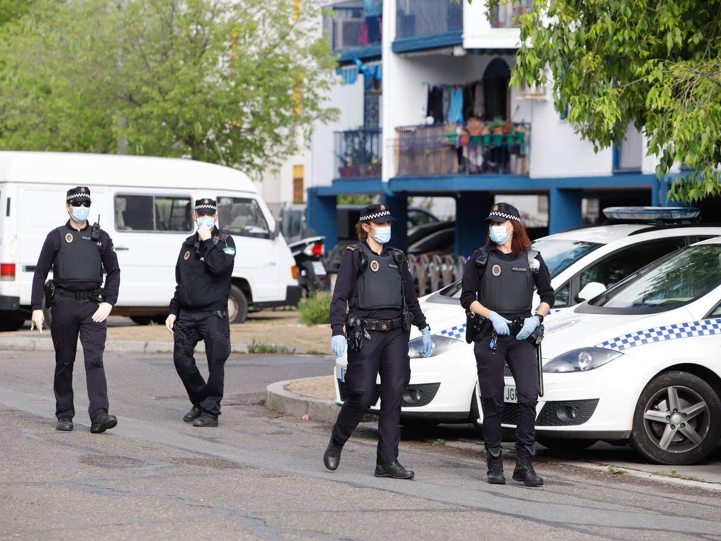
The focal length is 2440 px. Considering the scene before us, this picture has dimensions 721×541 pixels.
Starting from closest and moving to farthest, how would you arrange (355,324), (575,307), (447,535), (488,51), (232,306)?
(447,535) < (355,324) < (575,307) < (232,306) < (488,51)

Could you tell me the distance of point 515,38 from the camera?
4568 centimetres

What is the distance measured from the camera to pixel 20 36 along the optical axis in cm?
5460

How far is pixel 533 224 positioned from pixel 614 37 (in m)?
51.2

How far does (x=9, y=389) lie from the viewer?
23292 millimetres

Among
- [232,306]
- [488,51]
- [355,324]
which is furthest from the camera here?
[488,51]

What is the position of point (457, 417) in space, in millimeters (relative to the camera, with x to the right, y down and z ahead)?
(713, 1080, 17901)

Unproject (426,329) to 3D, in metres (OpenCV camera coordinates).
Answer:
(0.43, 0.38, 15.60)

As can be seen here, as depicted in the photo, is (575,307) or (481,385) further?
(575,307)

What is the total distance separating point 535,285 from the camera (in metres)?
15.7

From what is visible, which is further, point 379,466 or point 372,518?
point 379,466

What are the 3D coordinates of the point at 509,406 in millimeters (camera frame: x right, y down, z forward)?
(1041, 948, 17041)

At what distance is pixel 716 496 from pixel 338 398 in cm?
506

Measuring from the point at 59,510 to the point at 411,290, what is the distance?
11.9 ft

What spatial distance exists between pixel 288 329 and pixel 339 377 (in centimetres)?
1720

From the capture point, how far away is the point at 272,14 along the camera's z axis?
159 ft

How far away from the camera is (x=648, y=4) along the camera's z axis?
70.8 feet

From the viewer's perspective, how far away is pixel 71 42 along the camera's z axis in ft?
159

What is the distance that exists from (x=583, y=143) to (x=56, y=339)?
25663 mm

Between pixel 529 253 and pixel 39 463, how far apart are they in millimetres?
3354

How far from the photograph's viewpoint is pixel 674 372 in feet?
54.7

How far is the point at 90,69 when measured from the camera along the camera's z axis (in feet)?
156

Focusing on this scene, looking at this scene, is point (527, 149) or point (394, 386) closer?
point (394, 386)
